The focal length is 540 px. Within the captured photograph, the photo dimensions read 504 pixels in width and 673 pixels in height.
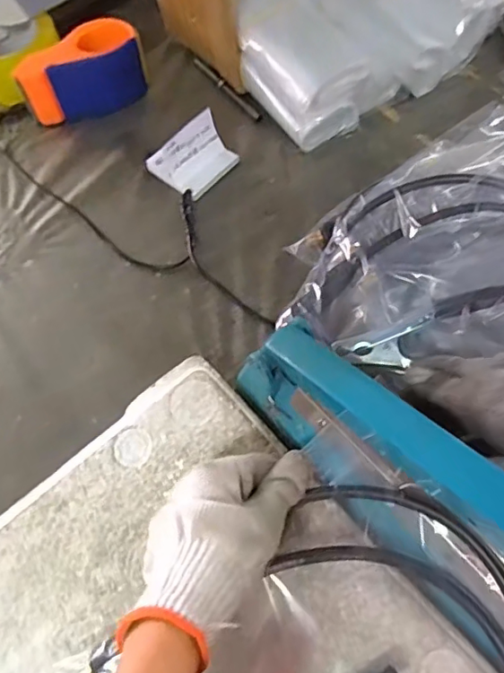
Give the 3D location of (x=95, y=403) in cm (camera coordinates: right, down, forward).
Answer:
(-14.7, 6.3, 50.2)

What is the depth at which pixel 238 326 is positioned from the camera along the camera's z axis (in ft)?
1.722

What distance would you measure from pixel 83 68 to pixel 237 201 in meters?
0.241

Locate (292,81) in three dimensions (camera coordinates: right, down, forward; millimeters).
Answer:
(43, -269, 564)

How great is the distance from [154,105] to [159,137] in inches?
2.19

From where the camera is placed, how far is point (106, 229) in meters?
0.586

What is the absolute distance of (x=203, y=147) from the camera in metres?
0.596

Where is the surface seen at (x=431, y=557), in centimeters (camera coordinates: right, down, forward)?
(12.0, 14.7, 35.7)

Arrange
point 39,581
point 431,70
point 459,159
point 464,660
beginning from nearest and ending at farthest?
point 464,660 → point 39,581 → point 459,159 → point 431,70

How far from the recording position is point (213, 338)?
0.521 meters

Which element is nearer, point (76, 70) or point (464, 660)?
point (464, 660)

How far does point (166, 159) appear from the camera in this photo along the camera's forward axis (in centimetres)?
58.8

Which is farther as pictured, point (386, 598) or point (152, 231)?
point (152, 231)

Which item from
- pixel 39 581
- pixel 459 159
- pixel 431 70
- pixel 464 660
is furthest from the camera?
pixel 431 70

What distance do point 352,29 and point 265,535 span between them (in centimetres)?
57.3

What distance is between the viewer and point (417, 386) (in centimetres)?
36.8

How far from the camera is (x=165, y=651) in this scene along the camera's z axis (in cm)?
26.2

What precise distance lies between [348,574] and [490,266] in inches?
11.21

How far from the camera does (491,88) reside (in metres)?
0.645

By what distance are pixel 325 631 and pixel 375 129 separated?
0.519m

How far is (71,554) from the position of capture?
1.263 ft

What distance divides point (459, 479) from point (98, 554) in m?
0.255

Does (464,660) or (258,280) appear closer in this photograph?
(464,660)
